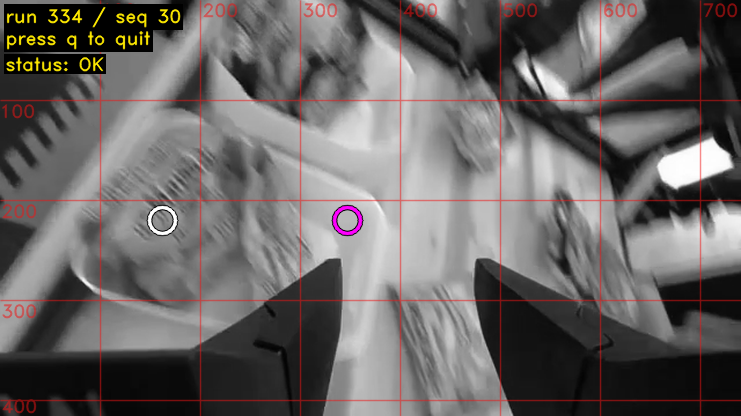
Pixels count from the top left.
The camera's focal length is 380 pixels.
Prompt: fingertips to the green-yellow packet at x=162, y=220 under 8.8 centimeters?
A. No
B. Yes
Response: A

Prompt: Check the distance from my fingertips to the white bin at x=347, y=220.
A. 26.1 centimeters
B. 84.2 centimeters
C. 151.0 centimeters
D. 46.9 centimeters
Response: A

